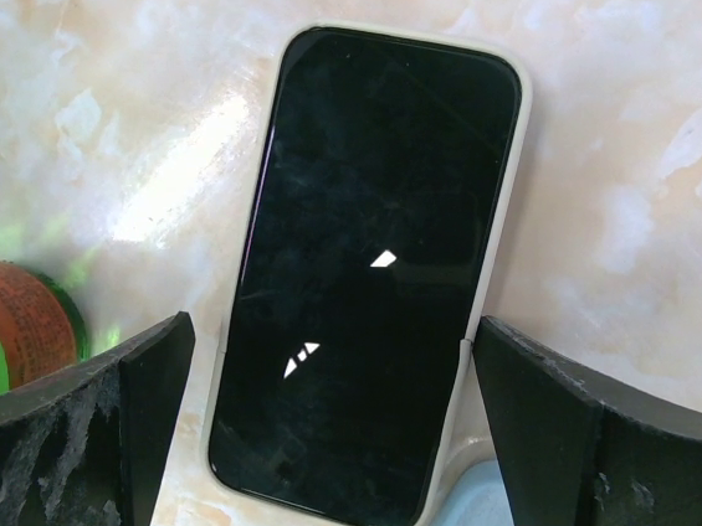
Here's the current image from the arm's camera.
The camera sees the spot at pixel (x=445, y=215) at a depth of 14 cm.
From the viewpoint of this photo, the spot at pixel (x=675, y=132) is 14 cm away.
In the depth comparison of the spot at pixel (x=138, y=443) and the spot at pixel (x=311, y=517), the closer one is the spot at pixel (x=138, y=443).
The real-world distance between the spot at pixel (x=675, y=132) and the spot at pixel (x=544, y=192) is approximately 4 cm.
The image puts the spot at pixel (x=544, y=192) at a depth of 15 cm.
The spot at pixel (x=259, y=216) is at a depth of 15 cm.
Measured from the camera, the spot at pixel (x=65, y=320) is 16 cm away.
